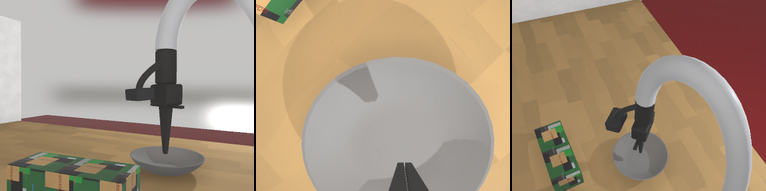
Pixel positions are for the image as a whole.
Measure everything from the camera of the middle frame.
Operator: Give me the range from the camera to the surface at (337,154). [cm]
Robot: 15.1 centimeters.
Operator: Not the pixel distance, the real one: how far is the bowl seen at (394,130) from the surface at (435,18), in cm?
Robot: 10.5 centimeters or so.
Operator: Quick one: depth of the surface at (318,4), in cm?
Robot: Roughly 14.6 centimeters from the viewpoint.
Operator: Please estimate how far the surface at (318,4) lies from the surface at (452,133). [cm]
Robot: Around 17.3 centimeters, point to point.
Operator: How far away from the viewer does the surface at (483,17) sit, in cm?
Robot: It's roughly 13.4 centimeters from the lens.
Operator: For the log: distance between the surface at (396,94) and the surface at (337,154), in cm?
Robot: Roughly 7.6 centimeters.
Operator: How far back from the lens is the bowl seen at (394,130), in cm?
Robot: The depth is 15.0 centimeters.
